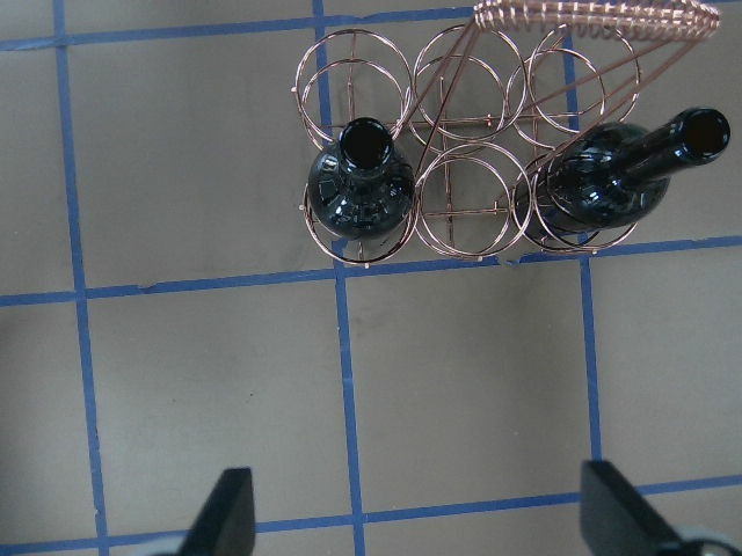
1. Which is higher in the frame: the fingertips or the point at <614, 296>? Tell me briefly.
The point at <614, 296> is higher in the frame.
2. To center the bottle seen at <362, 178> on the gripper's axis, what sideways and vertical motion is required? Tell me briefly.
1.8 cm left and 9.8 cm up, roughly.
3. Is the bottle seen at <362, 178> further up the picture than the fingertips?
Yes.
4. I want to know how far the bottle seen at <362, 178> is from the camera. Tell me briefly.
Roughly 26.9 cm from the viewpoint.
